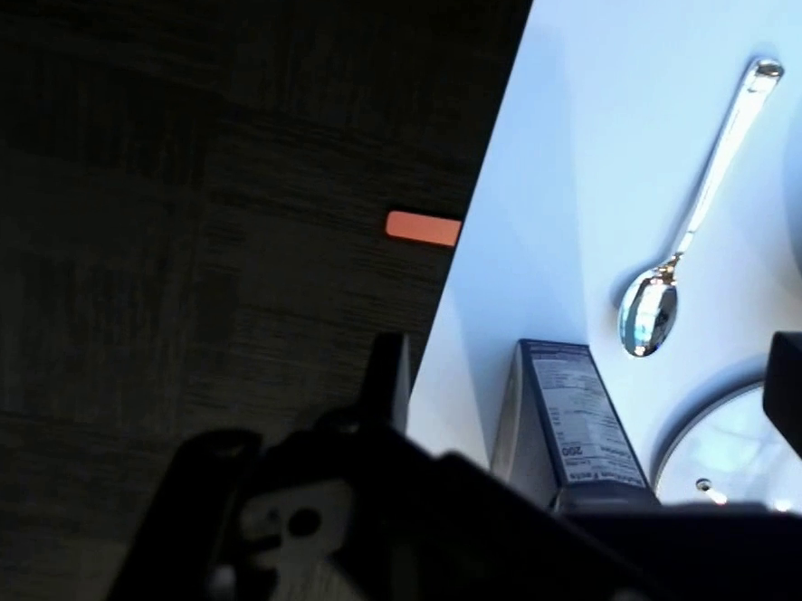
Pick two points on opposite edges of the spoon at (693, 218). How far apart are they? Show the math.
True size ≈ 17.6 cm
Edges: (627, 351), (773, 60)
Size in the image = sqrt((773 - 627)^2 + (351 - 60)^2) = 326 px
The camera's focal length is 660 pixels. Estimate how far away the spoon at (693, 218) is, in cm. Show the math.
Depth = focal length * true size / size in the image = 660 * 17.6 / 326 = 35.6 cm
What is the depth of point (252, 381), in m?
1.110
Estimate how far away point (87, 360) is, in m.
1.081
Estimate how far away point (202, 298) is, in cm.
104.4
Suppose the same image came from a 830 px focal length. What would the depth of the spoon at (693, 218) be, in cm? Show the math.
Depth = focal length * true size / size in the image = 830 * 17.6 / 326 = 44.8 cm
